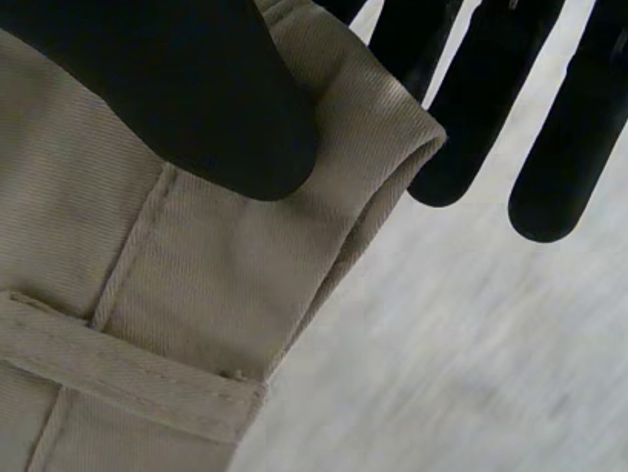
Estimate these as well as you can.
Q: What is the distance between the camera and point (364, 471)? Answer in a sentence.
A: I'd say 476 millimeters.
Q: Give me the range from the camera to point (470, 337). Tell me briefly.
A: Maybe 529 millimeters.
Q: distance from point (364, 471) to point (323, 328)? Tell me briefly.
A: Straight line: 121 millimeters.
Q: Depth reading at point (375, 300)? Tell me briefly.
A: 543 millimeters.
